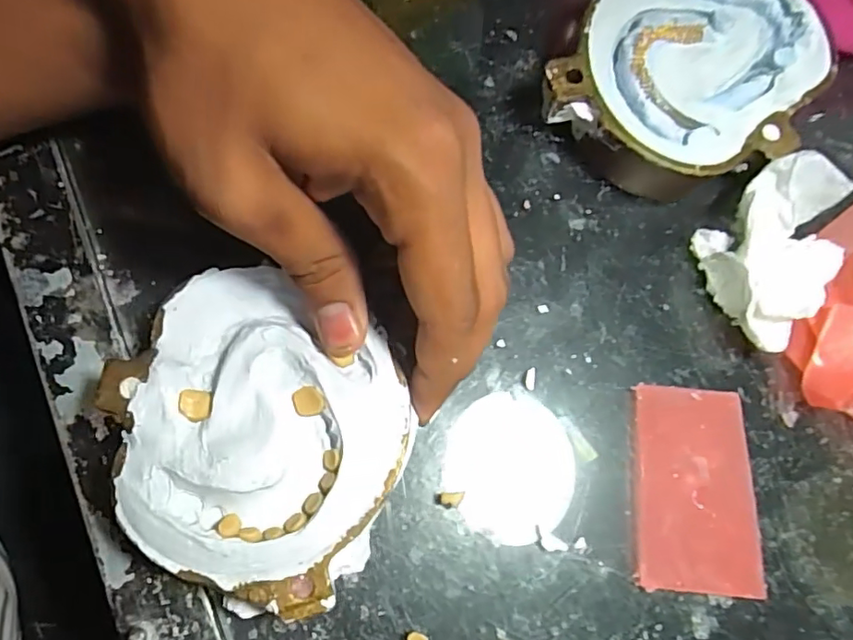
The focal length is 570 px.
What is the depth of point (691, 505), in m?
0.214
